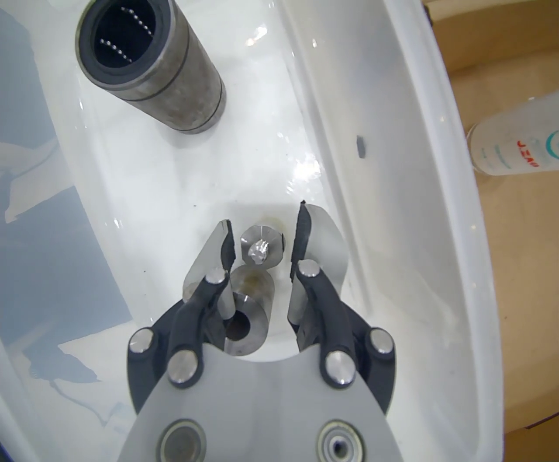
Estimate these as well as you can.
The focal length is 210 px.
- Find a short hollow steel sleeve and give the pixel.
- (x=246, y=316)
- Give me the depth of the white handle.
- no white handle in view
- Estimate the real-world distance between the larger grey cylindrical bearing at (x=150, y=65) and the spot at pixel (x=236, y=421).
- about 0.123 m
